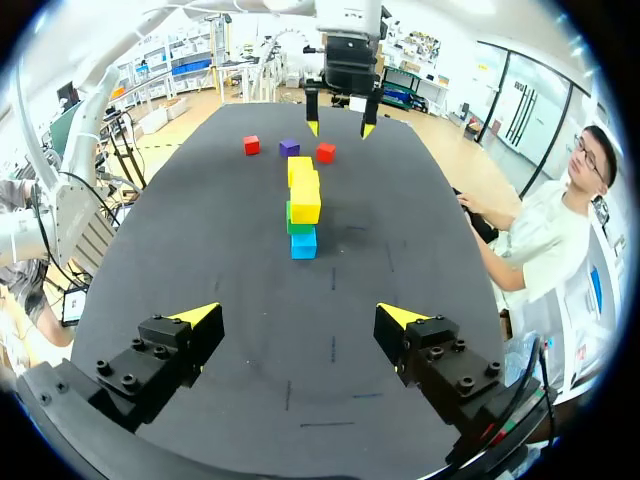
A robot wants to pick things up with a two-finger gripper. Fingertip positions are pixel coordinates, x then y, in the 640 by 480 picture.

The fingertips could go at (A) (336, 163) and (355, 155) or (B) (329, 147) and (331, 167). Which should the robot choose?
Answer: B

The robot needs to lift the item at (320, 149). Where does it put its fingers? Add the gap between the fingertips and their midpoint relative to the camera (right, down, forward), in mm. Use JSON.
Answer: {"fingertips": [[312, 152], [339, 159]], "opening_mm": 59, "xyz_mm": [37, -159, 414]}

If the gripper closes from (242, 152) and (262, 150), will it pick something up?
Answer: Yes

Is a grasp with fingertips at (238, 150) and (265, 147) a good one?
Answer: Yes

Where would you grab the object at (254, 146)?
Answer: [[240, 150], [263, 146]]

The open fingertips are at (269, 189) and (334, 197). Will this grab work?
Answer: Yes

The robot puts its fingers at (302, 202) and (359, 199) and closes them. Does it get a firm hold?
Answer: No

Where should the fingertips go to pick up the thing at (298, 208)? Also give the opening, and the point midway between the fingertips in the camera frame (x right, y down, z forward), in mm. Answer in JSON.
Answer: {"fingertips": [[283, 198], [324, 197]], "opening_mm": 52, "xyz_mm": [-4, -44, 261]}

